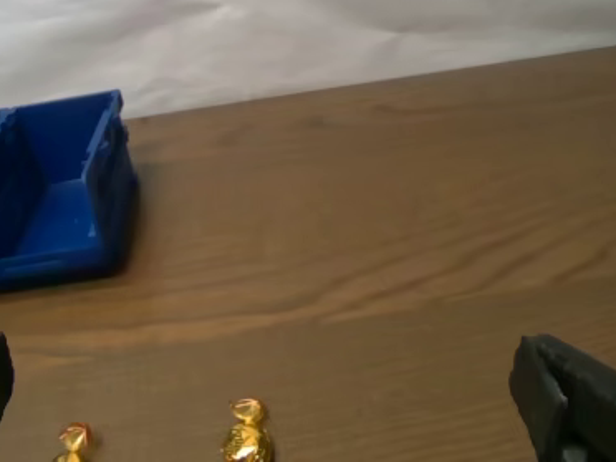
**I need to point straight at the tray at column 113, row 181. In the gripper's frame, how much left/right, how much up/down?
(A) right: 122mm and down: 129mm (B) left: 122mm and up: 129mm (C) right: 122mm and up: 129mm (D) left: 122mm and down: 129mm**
D

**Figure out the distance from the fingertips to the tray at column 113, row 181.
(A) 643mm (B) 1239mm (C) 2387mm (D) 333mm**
D

